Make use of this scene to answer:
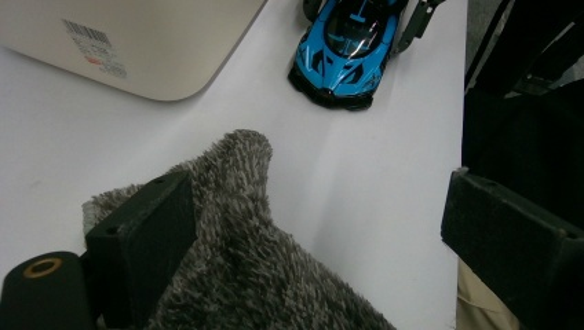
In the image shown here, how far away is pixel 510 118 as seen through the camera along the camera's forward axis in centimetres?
33.8

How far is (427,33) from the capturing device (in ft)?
0.912

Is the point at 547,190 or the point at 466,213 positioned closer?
the point at 466,213

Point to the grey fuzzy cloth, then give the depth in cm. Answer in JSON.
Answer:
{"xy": [241, 261], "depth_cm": 10.3}

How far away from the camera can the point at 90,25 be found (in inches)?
5.80

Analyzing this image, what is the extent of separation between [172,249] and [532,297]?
0.280 feet

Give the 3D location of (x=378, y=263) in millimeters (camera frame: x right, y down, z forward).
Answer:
(51, 58, 177)

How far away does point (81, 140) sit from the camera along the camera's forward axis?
0.640 ft

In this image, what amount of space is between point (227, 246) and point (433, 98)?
0.210 m

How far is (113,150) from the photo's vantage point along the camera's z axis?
0.637 feet

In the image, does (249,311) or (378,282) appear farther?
(378,282)

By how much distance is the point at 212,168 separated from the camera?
14.8 cm

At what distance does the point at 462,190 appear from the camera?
0.283 ft

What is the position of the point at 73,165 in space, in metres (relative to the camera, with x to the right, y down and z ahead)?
(-0.138, 0.000, 0.187)

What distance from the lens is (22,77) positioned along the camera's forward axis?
0.699 ft

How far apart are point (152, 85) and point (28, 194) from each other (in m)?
0.097

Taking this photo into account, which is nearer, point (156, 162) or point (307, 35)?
point (156, 162)

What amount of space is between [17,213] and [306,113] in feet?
0.619
